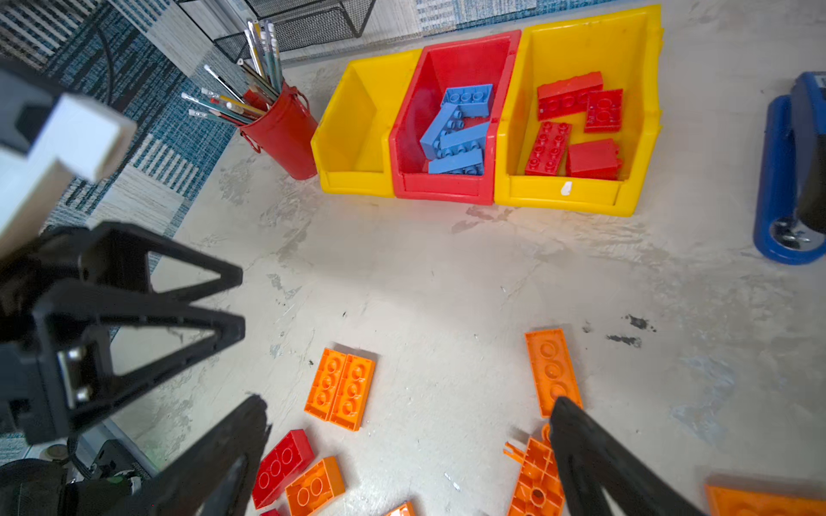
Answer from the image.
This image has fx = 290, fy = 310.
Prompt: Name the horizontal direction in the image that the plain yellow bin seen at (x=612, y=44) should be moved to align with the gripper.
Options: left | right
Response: left

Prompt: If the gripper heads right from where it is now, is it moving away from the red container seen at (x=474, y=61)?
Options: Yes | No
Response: No

